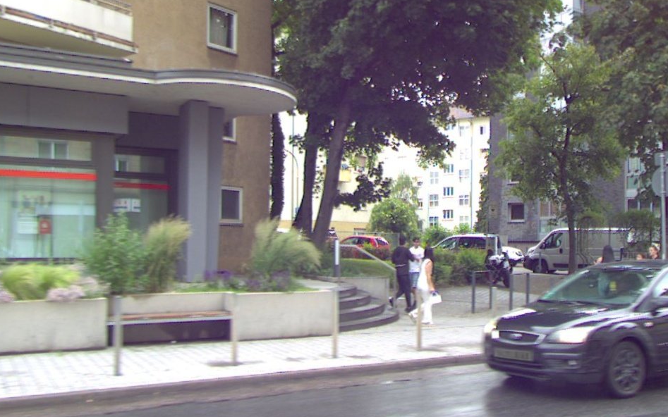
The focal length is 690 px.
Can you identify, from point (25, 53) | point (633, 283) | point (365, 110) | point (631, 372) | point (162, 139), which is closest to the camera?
point (631, 372)

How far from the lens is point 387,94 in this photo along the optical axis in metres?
24.6

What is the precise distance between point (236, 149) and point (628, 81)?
1219cm

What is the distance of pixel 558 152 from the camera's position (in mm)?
29112

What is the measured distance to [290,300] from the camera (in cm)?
1190

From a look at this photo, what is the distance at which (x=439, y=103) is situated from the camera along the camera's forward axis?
2624cm

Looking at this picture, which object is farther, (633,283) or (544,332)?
(633,283)

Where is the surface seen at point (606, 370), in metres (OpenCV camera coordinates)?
(2.95, 1.68, 7.29)

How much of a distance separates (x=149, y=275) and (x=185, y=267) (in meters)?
3.37

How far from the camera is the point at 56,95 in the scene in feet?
46.8

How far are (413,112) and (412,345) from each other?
42.7 feet

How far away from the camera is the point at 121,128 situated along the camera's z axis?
14824mm

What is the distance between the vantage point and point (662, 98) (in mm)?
14992

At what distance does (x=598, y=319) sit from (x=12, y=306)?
7.80 metres

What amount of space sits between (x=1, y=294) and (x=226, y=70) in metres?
6.17

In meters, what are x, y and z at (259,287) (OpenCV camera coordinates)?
(-1.24, 1.29, 11.68)

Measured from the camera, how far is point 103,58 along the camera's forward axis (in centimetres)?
1384

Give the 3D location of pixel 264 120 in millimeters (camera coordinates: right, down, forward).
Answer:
(-2312, -2875, 23808)

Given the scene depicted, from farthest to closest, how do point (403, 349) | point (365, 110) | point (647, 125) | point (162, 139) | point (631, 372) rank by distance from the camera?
point (365, 110) → point (162, 139) → point (647, 125) → point (403, 349) → point (631, 372)

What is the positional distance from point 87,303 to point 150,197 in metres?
7.34

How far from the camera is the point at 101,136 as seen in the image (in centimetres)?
1482

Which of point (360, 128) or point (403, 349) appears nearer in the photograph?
point (403, 349)

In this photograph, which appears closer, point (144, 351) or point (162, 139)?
point (144, 351)
